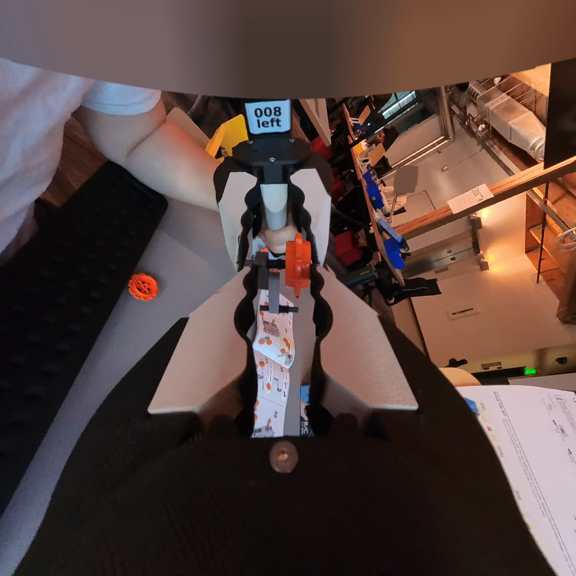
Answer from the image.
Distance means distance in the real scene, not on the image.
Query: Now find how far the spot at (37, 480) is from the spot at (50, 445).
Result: approx. 2.6 centimeters
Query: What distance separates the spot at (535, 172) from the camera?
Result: approx. 277.7 centimeters
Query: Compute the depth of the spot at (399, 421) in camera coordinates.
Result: approx. 6.0 centimeters
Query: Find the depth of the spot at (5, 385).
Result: approx. 20.8 centimeters
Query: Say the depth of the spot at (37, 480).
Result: approx. 21.7 centimeters
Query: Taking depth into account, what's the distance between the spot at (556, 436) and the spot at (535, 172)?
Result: approx. 368.8 centimeters
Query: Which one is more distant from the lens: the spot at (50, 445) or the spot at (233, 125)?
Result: the spot at (233, 125)
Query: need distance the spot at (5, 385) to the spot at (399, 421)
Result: approx. 31.3 centimeters
